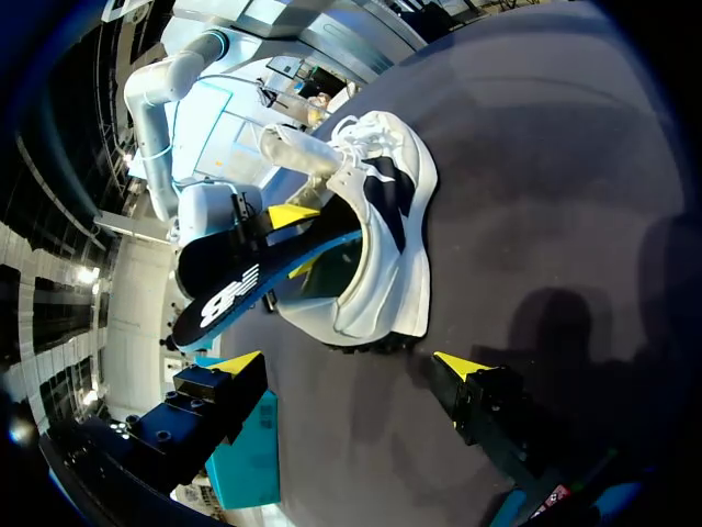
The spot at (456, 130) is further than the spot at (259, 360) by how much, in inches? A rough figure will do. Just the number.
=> 5
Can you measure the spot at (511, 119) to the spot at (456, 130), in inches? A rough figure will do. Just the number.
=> 3
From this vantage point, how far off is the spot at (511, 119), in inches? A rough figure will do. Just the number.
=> 6
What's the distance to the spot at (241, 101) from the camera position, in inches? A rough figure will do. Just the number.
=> 92
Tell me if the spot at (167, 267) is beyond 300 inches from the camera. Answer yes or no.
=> No.
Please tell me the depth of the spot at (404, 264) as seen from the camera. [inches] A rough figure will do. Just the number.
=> 7
